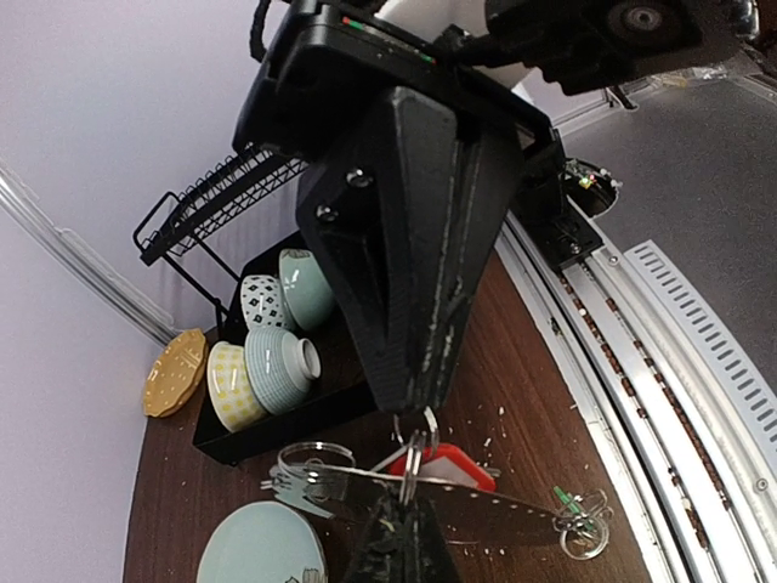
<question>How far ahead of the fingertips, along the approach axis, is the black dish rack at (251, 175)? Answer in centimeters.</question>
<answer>38.1 cm.</answer>
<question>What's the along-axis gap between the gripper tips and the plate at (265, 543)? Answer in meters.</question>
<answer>0.168 m.</answer>
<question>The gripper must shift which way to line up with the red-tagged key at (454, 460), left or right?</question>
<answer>Right.</answer>
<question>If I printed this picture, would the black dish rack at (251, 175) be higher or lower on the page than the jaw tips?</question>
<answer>Higher.</answer>
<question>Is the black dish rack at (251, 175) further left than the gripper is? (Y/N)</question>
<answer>Y.</answer>
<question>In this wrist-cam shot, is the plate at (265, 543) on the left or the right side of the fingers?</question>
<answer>Left.</answer>
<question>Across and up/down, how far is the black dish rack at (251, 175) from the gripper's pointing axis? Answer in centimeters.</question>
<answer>Left 17.4 cm, then up 3.9 cm.</answer>
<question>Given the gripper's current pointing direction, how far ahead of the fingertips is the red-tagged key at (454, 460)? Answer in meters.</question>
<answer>0.016 m.</answer>
